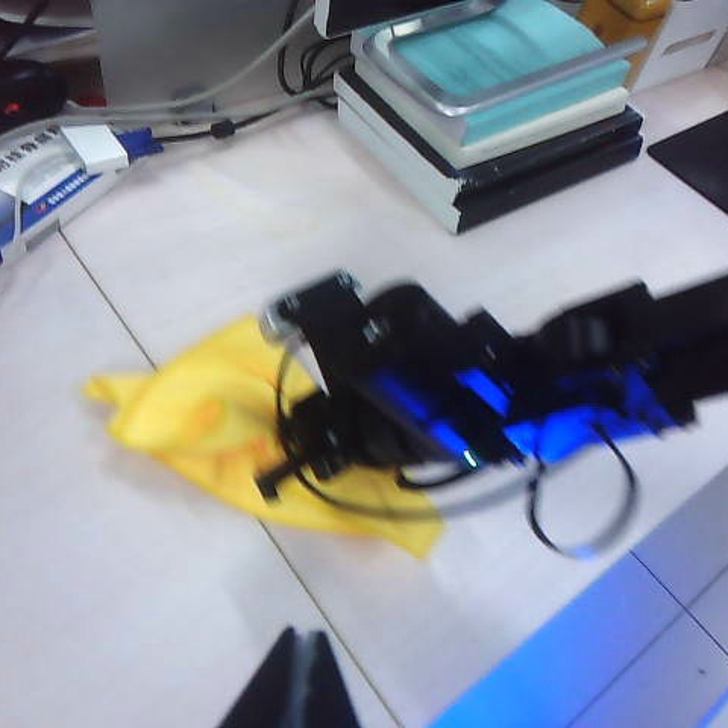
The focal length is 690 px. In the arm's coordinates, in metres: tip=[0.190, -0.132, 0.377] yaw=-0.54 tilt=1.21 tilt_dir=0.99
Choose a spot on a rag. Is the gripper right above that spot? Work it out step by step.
Rag: pixel (191, 408)
Spot straight below the gripper: below the picture
Offset right in the picture ≈ -0.088 m
Offset up in the picture ≈ 0.254 m
Picture right, in the arm's axes = (cos(yaw), sin(yaw)) = (cos(-0.54), sin(-0.54)) = (0.858, -0.514)
Picture up, in the arm's axes = (-sin(yaw), cos(yaw)) = (0.514, 0.858)
Move = offset right × picture right + offset up × picture up = -0.088 × (0.858, -0.514) + 0.254 × (0.514, 0.858) = (0.055, 0.263) m
Goal = tip + move = (0.190, -0.132) + (0.055, 0.263) = (0.245, 0.131) m
Length of the move = √(0.055² + 0.263²) = 0.269 m
Lined up (within 0.02 m)? 0.269 ≥ 0.02, so no
